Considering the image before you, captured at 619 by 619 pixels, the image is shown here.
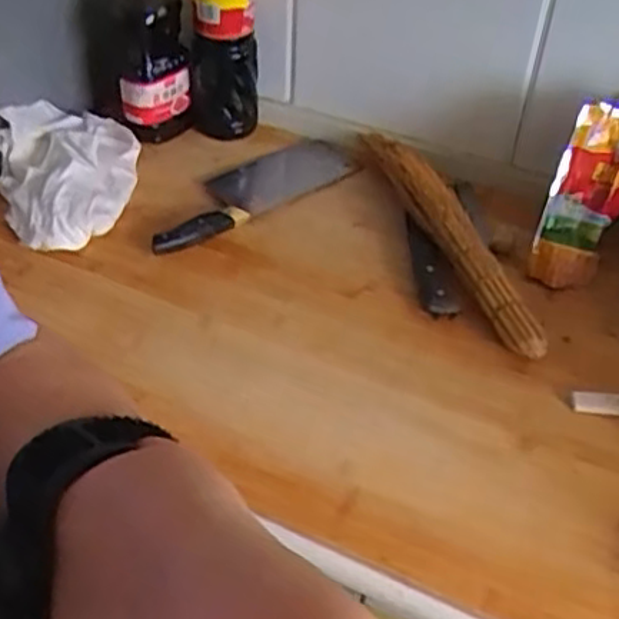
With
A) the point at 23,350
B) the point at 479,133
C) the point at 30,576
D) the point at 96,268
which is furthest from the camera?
the point at 479,133

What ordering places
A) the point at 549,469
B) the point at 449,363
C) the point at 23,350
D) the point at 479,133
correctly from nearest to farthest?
the point at 23,350 → the point at 549,469 → the point at 449,363 → the point at 479,133

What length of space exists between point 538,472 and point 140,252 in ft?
1.548

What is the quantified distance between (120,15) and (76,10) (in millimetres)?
75

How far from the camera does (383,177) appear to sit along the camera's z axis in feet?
3.219

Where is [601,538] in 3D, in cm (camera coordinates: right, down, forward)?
(23.7, 18.6, 67.5)

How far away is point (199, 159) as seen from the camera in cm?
105.6

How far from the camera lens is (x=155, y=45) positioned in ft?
3.141

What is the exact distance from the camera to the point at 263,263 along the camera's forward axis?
0.917 m

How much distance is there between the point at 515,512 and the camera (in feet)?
2.283

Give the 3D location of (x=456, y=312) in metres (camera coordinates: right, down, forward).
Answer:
(0.151, 0.003, 0.847)

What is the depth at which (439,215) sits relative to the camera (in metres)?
0.906

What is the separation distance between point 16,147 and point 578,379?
0.665m

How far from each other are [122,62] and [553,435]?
25.48 inches

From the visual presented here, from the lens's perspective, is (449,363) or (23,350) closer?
(23,350)

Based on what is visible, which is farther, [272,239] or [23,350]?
[272,239]

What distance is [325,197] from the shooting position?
996mm

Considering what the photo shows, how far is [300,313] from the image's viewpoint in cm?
86.1

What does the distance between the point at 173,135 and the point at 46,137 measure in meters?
0.169

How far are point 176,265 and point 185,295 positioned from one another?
0.137 ft

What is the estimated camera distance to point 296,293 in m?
0.882

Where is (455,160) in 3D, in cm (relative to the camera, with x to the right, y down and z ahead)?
(18.4, -18.8, 104.0)

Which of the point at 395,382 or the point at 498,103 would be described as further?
the point at 498,103
